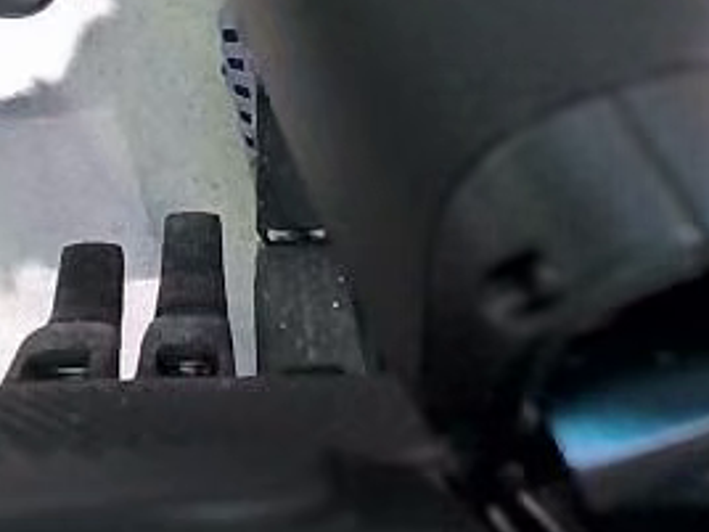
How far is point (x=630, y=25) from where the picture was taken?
About 6.0 cm.
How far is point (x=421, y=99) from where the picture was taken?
About 6.1 cm.
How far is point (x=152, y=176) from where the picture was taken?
About 47.7 cm.
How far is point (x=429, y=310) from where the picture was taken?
About 6.3 cm.
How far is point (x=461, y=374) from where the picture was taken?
About 6.4 cm.
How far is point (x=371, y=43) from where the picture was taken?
About 6.3 cm.
